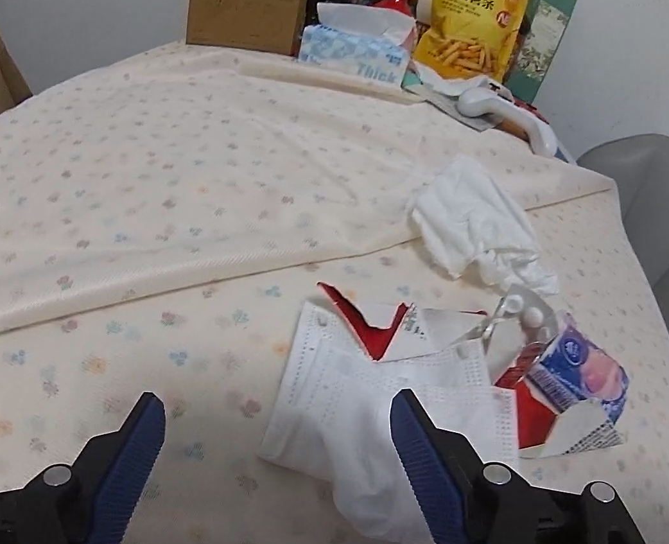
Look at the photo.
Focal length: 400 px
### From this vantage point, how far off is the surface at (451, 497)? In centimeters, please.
7.1 cm

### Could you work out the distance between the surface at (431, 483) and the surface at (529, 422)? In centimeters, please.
12.4 cm

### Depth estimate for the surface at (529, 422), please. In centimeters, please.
17.5 cm

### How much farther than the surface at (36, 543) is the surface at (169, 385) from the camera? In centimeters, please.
10.3 cm

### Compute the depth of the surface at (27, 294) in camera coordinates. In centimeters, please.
13.5 cm

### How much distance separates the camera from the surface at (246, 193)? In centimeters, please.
24.1 cm

